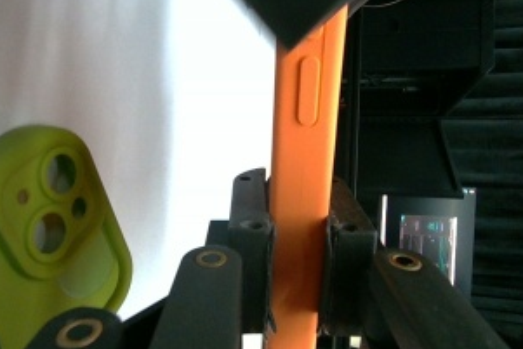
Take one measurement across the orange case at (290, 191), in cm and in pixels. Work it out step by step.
True span ≈ 1.3 cm
Edge pixels: (269, 190), (328, 195)
Apparent span = √((328 − 269)² + (195 − 190)²) = 59 px
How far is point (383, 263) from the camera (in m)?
0.069
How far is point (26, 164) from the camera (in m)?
0.102
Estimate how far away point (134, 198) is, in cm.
17.3
